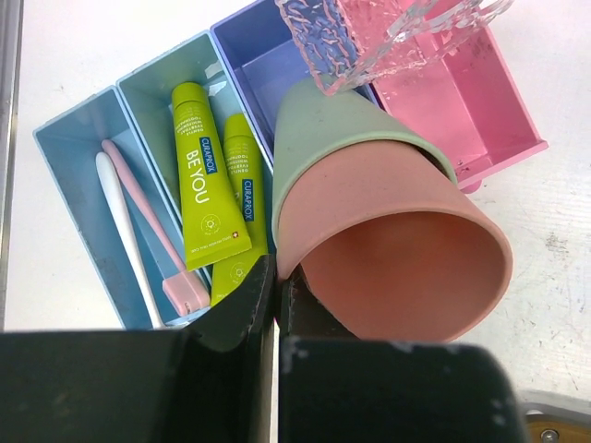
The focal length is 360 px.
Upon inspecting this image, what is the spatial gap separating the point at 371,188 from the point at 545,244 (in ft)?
0.805

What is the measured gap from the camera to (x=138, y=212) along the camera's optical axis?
291 millimetres

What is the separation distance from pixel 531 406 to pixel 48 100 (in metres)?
0.500

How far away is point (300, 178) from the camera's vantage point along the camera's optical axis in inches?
6.11

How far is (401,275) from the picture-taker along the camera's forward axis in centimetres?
18.0

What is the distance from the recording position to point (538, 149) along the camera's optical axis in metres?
0.210

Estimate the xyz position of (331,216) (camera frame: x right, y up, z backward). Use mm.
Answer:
(12, 3, -113)

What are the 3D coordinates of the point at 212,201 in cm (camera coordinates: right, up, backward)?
(-5.3, 1.6, -23.8)

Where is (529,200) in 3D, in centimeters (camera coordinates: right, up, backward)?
(18.7, 2.0, -28.5)

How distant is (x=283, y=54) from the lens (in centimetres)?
29.4

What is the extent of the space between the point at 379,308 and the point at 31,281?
345 millimetres

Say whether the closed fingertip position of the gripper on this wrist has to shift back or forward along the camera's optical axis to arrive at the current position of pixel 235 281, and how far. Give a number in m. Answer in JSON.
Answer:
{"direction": "forward", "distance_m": 0.089}

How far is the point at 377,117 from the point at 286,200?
6.3 cm

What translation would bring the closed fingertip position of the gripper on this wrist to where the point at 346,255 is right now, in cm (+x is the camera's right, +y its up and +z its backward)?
(3.4, 0.1, -4.6)

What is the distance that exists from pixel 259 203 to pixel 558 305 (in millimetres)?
253

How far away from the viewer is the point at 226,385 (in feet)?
0.163

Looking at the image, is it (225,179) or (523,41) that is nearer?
(225,179)

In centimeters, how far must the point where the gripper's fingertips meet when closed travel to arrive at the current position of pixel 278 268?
2.5

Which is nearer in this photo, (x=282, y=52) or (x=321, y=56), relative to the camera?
(x=321, y=56)

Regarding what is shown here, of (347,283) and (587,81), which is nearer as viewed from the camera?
(347,283)

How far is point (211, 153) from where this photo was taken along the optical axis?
0.252m

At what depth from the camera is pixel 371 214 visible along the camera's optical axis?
0.345 feet

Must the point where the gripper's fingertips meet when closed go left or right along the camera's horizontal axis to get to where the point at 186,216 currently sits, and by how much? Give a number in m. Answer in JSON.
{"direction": "left", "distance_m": 0.067}

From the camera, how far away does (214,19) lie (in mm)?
304

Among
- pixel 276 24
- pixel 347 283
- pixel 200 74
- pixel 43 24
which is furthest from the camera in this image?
pixel 43 24

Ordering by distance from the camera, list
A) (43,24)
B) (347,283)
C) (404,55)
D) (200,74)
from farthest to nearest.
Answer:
(43,24), (200,74), (404,55), (347,283)

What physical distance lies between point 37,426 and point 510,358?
349 millimetres
